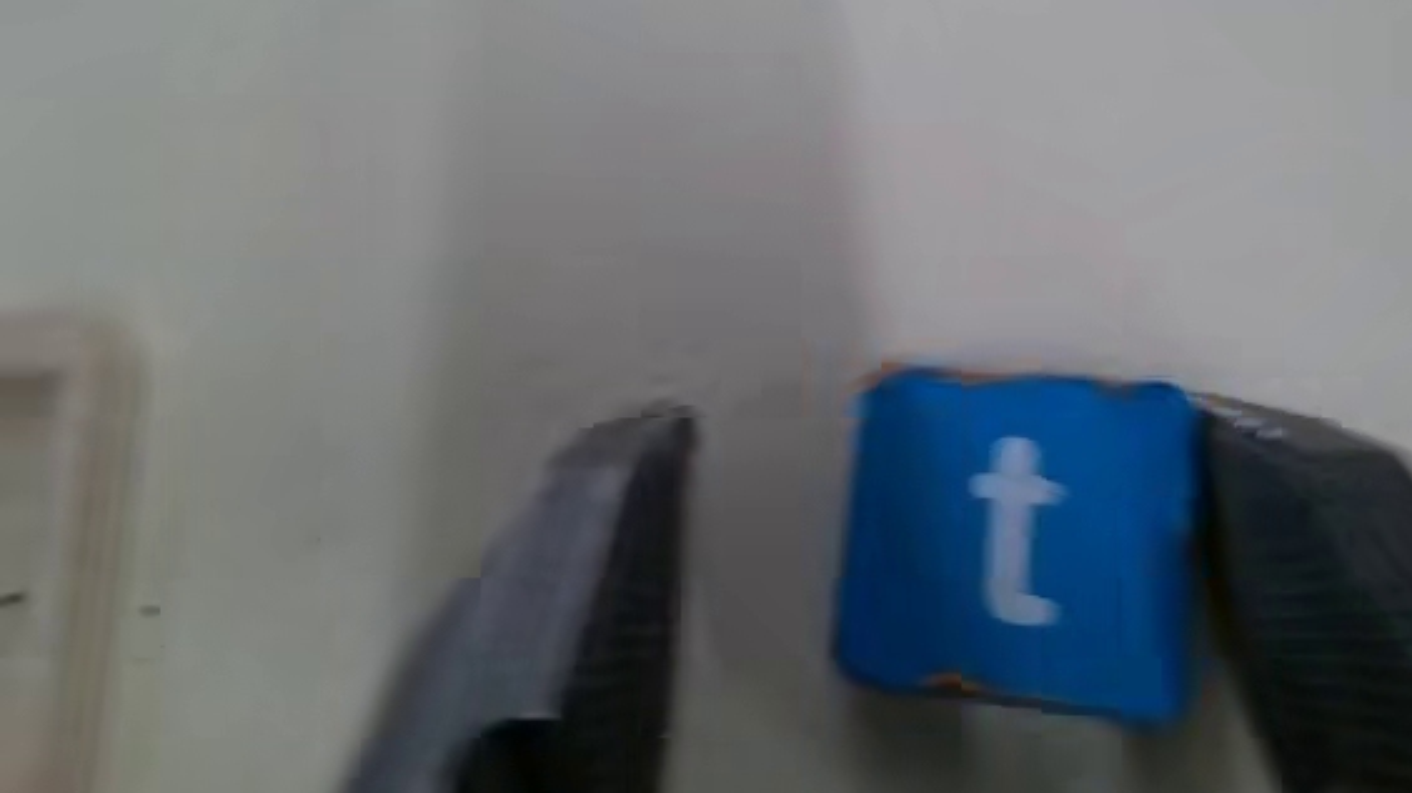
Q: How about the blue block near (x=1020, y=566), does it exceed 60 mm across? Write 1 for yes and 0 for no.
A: 0
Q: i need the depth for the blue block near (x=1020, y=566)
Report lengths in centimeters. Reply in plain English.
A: From where the picture was taken, the blue block near (x=1020, y=566) is about 8.9 cm away.
